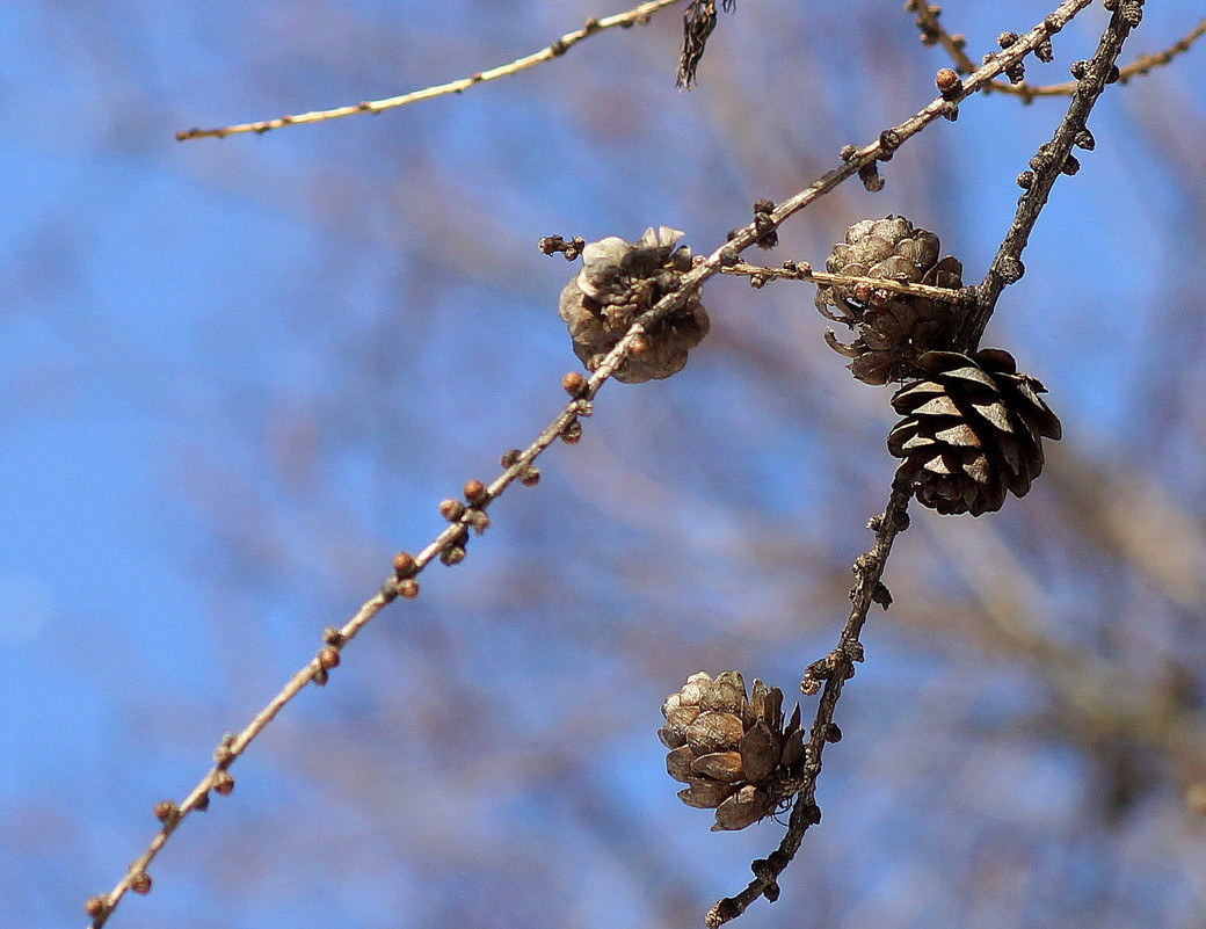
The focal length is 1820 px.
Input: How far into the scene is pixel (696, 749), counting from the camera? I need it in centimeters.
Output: Somewhere near 25cm.
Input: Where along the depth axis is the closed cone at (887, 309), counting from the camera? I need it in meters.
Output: Somewhere near 0.25m.
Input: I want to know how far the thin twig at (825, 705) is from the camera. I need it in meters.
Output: The depth is 0.24m.
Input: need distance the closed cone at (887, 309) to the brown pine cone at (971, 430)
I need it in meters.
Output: They're about 0.02m apart.
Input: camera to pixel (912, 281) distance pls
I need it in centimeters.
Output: Estimated at 25cm.
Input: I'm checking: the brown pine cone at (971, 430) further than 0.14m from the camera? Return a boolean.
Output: True
